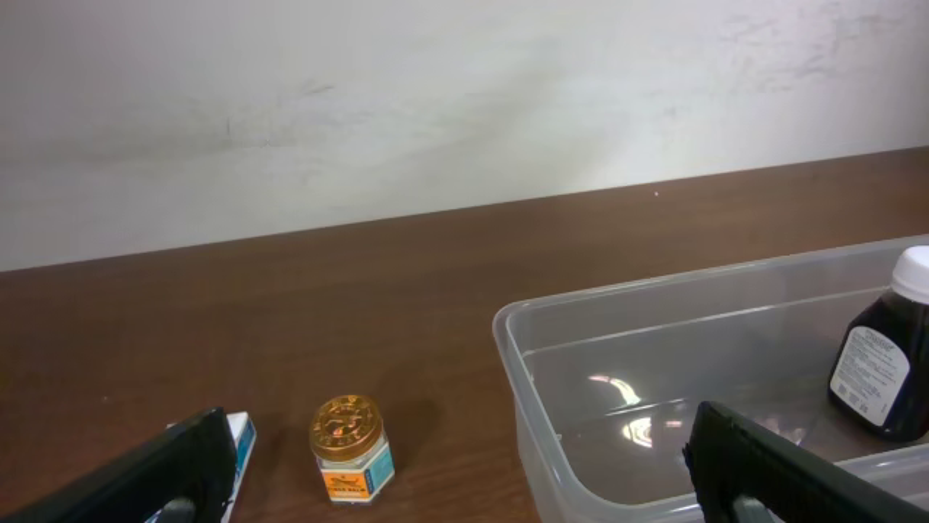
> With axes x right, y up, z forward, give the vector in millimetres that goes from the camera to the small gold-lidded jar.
(-60, -95, 245)
